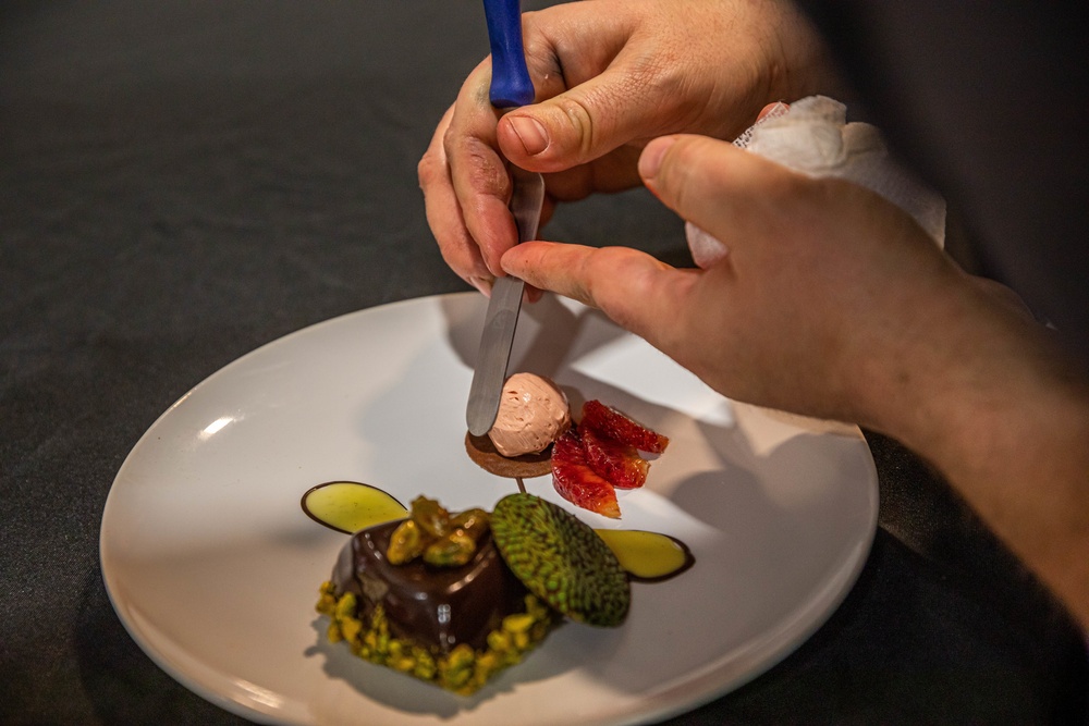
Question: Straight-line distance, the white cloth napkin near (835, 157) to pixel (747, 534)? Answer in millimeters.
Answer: 146 mm.

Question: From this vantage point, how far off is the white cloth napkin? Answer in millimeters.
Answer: 500 mm.

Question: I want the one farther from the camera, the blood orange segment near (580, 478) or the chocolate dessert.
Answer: The blood orange segment.

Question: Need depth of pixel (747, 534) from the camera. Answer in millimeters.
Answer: 539 mm.

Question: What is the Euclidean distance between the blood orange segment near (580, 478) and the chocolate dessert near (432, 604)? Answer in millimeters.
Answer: 117 mm.

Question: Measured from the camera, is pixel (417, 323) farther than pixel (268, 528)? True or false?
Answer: True.

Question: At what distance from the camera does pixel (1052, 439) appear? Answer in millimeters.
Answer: 442 mm.

